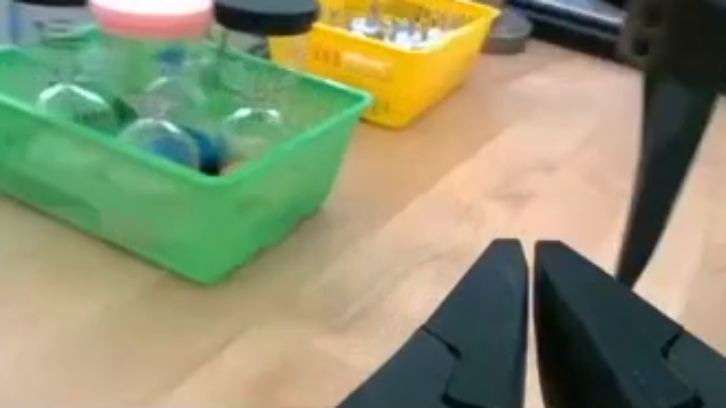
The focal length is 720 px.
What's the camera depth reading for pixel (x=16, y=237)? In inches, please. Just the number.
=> 12.5
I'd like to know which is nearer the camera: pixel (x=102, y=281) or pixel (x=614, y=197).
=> pixel (x=102, y=281)
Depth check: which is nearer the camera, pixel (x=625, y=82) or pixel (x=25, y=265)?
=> pixel (x=25, y=265)
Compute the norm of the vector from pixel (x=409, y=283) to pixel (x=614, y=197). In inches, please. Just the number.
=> 6.2
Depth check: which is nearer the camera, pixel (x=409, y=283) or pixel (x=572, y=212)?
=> pixel (x=409, y=283)
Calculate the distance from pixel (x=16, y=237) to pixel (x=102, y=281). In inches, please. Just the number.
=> 1.9
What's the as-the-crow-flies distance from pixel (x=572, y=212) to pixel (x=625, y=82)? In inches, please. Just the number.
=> 10.3
